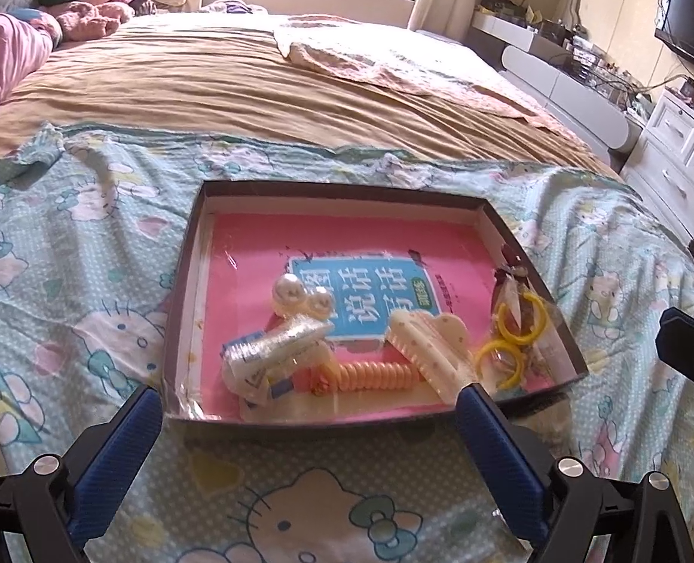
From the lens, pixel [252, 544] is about 15.7 cm away.
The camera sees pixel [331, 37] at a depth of 103.3 cm.
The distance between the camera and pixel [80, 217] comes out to 29.3 cm.
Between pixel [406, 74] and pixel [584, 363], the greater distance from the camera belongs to pixel [406, 74].
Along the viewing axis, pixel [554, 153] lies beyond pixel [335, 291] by 38.5 cm.
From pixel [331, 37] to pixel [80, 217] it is 107.7 cm.
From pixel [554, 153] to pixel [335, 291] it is 67.0 cm.
